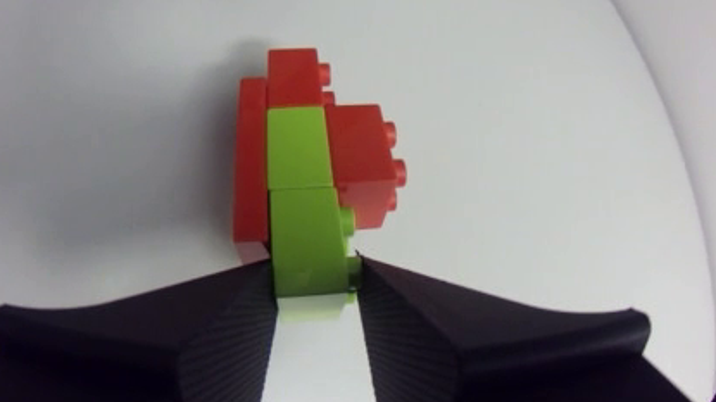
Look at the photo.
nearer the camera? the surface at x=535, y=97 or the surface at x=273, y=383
surface at x=273, y=383
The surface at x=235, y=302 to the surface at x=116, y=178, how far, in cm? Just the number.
9.3
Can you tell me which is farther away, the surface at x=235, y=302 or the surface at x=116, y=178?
surface at x=116, y=178
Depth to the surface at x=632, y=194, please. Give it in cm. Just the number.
30.3
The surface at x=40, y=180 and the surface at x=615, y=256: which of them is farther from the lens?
surface at x=615, y=256
